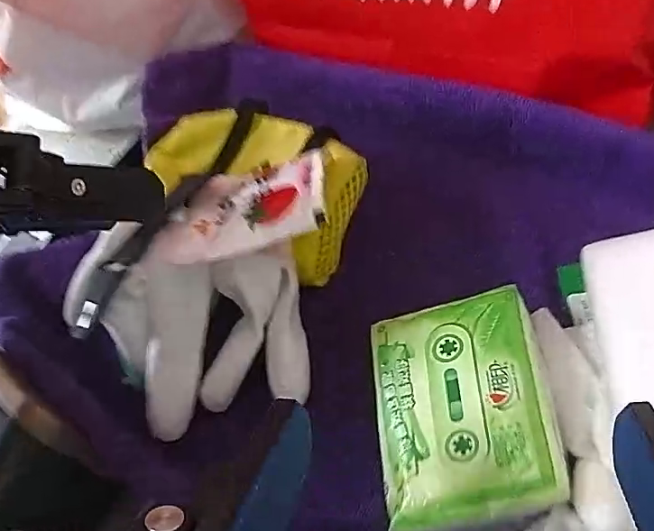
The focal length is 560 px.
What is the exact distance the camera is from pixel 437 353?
172 mm

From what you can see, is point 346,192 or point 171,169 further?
point 171,169

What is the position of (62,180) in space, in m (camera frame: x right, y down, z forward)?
(-0.088, -0.027, 0.167)

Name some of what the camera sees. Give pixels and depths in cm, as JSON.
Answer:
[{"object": "green tissue pack", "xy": [470, 411], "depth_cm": 15.6}, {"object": "white glove", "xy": [173, 344], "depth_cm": 19.7}]

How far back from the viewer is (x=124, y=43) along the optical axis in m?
0.30

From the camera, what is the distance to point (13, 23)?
260 mm

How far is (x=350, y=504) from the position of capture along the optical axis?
0.576 feet

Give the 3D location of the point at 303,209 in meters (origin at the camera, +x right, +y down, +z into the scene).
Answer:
(-0.009, -0.020, 0.196)

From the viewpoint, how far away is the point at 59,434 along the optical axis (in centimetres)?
17.2

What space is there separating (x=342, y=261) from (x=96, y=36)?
20.2cm

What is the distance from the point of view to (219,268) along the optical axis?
206 millimetres

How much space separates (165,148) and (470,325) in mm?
176

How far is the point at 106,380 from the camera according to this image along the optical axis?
22.8cm

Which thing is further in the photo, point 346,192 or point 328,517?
point 346,192

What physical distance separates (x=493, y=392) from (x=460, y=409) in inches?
0.44

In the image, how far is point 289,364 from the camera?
202 mm

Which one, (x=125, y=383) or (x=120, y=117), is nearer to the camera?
(x=125, y=383)

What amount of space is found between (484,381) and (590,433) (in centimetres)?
3.7
